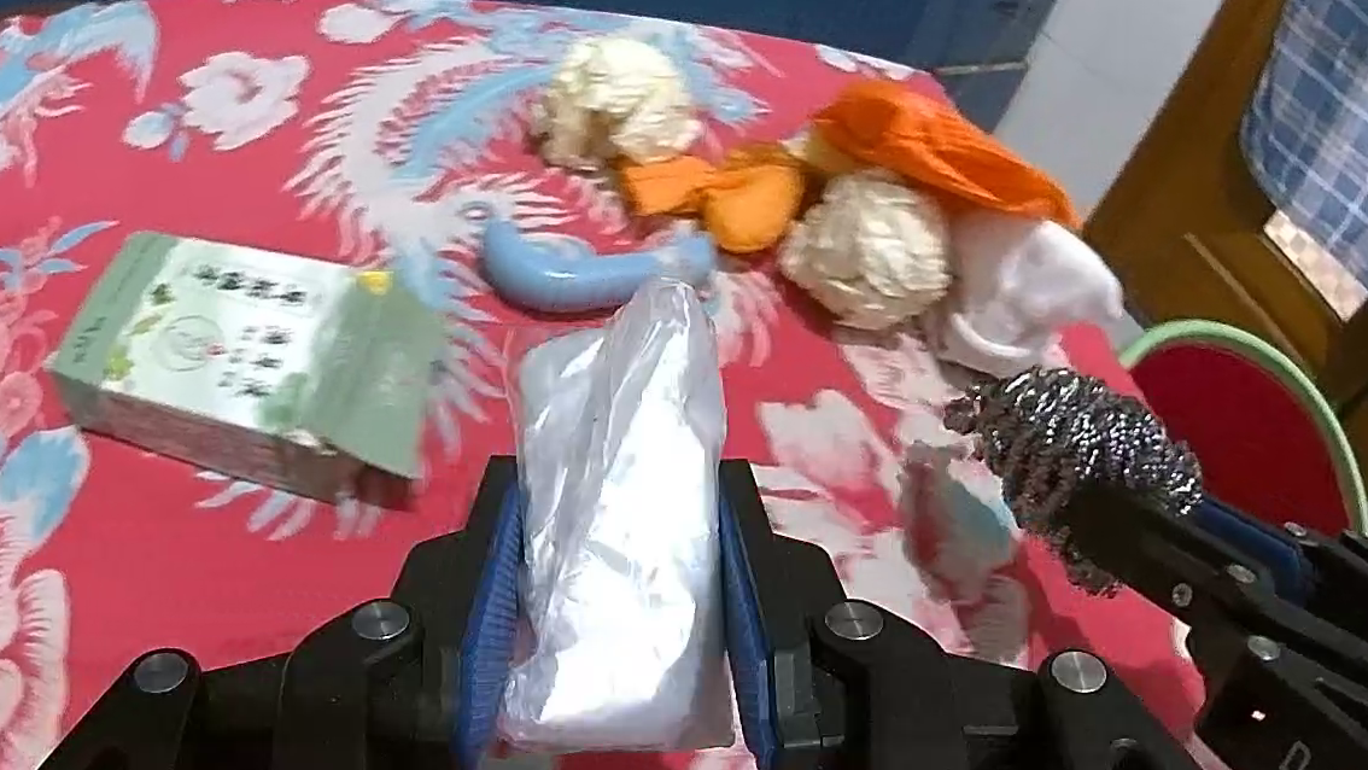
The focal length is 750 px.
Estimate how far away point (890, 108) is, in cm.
21.5
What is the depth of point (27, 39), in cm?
28.1
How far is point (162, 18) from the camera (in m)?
0.311
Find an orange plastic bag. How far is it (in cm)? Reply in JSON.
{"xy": [893, 126], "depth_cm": 21.3}
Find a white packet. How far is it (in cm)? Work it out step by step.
Position in the image: (618, 415)
Edge pixels: (525, 509), (717, 521)
Size in pixels = sqrt((717 - 525)^2 + (521 - 509)^2) = 192 px
Real size: about 2.8 cm
Distance = focal length * real size / size in pixels = 750 * 2.8 / 192 = 10.9 cm
